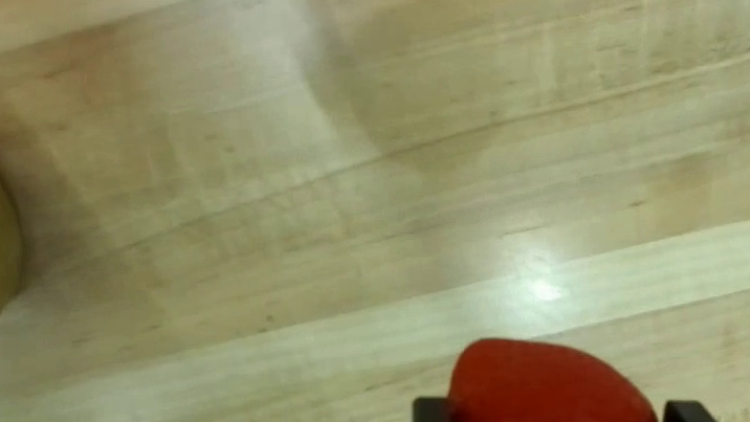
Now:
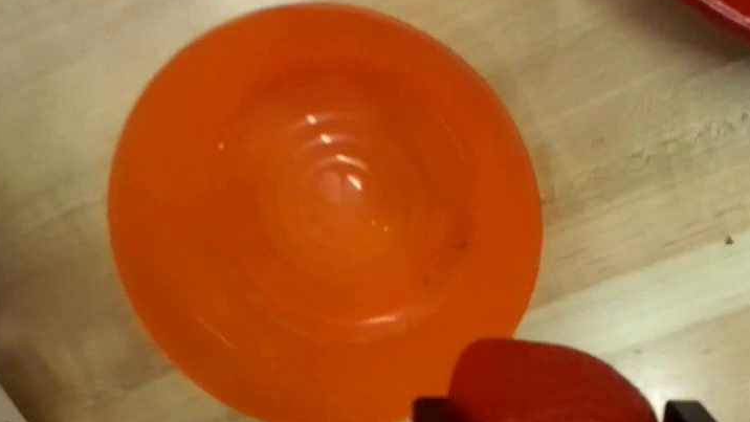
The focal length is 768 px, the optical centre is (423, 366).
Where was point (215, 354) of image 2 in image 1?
out of view
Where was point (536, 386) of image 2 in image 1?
moved
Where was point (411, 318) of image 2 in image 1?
out of view
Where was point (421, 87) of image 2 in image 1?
out of view
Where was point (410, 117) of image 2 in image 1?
out of view
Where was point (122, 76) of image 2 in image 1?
out of view
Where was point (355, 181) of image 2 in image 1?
out of view
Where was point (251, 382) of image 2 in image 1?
out of view
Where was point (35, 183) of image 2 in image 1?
out of view
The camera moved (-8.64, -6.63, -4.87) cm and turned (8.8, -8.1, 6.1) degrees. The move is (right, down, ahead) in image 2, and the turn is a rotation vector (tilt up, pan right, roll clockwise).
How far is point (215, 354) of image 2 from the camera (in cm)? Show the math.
Same point in image 1: out of view, so can't triangulate
Depth by eye ≈ 25.4 cm
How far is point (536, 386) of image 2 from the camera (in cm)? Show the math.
Same point in image 1: it moved, so can't triangulate
Depth by eye ≈ 15.6 cm
